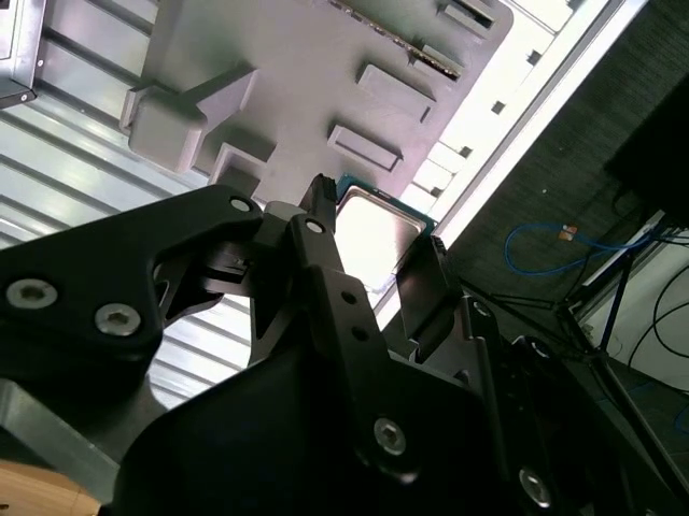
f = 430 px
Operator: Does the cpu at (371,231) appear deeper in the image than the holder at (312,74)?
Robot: No.
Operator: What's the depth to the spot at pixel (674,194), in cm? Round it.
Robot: ~97 centimetres.
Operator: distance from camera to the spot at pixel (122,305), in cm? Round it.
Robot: ~7 centimetres.
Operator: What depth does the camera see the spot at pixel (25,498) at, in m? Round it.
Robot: ~0.84 metres.
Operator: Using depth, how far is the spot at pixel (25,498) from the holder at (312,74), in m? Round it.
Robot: ~1.02 metres.
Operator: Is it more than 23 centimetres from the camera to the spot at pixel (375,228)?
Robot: No.
